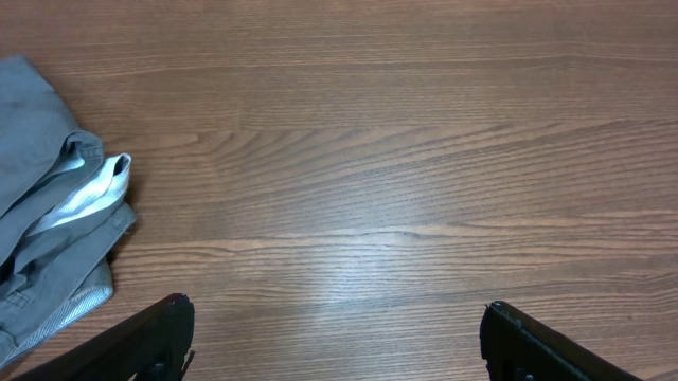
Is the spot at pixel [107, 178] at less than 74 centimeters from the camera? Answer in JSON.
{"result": true}
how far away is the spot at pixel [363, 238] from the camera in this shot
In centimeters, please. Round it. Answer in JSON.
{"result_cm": 37}
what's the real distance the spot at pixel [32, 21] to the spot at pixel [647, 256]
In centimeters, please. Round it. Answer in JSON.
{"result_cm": 78}
